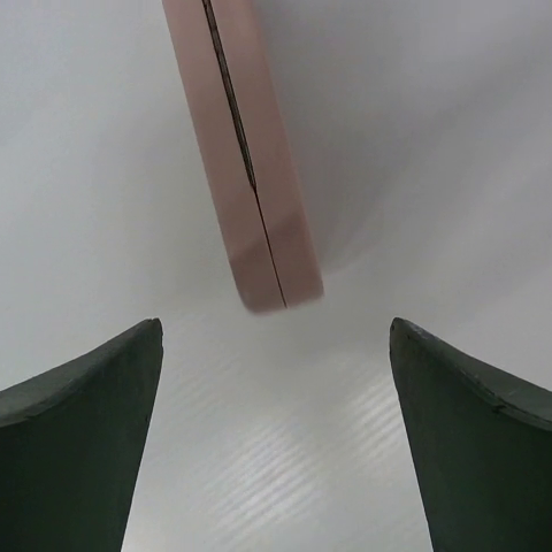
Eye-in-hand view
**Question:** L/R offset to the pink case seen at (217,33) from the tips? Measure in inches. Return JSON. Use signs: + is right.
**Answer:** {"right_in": -0.7}

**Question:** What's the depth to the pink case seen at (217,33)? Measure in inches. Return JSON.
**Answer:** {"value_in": 5.9}

